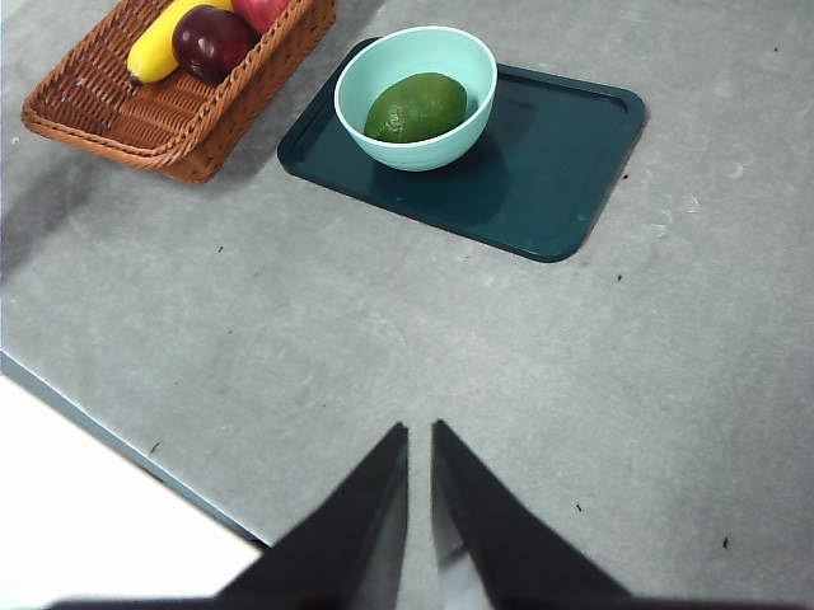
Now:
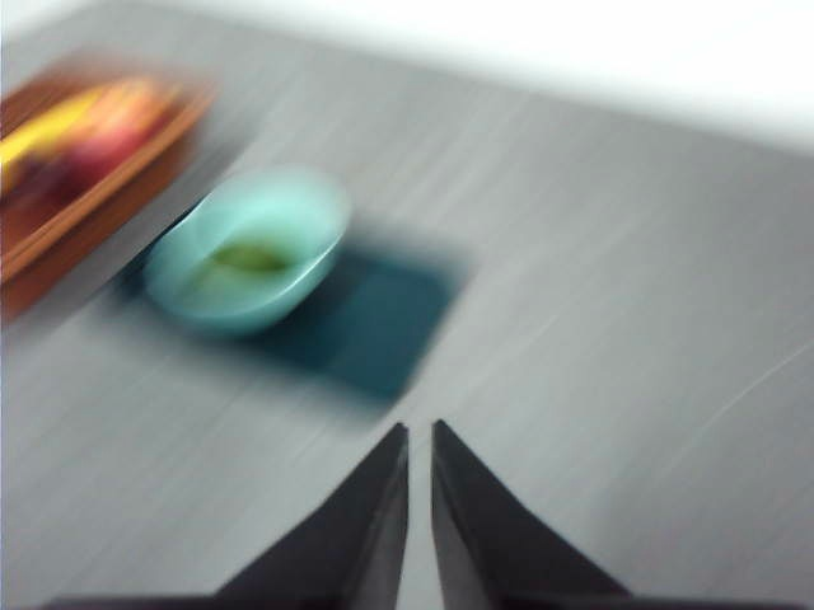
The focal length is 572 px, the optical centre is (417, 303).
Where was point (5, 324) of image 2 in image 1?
[199, 187]
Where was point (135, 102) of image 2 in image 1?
out of view
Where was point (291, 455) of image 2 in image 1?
[464, 308]
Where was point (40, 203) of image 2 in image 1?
[211, 67]
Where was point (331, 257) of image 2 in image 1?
[493, 103]
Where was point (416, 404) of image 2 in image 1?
[590, 259]
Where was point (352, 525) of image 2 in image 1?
on the gripper
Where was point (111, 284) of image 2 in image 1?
[283, 145]
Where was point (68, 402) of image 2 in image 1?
[261, 257]
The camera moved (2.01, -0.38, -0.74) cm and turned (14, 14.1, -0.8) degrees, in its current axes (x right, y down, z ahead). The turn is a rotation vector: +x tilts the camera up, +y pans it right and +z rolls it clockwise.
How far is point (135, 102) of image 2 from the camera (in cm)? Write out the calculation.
In image 1: out of view, so can't triangulate
Depth by eye ≈ 54.0 cm
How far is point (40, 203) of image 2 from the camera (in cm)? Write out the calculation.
In image 1: (211, 67)
Lens distortion: small
Corrected for the turn = (211, 67) rotated by (-14, -14.1, 0.8) degrees = (58, 196)
Disparity in x = 58 - 40 = 18 px
Pixels from centre = 58 - 417 = -359 px
Depth = (focal length * move right - pixels from centre * move ahead) / disparity = (572 * 2.01 - (-359) * (-0.74)) / 18 = (1149.72 - 265.66) / 18 = 884.06 / 18 = 49.1 cm
